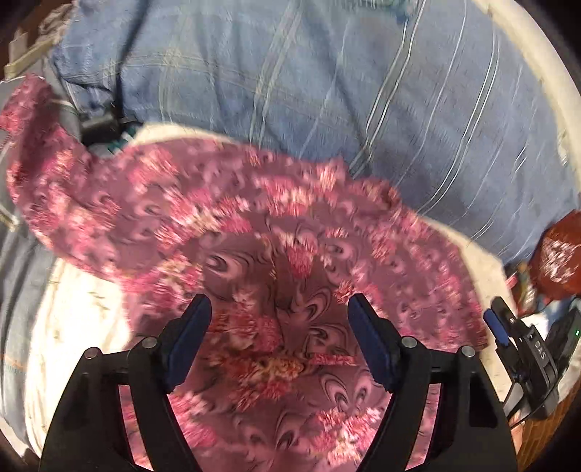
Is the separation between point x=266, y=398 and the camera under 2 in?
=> No
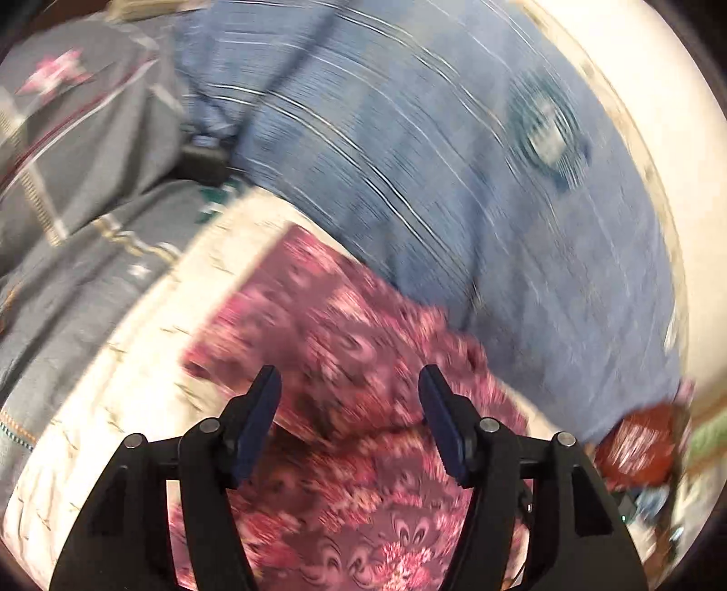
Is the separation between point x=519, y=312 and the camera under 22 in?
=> Yes
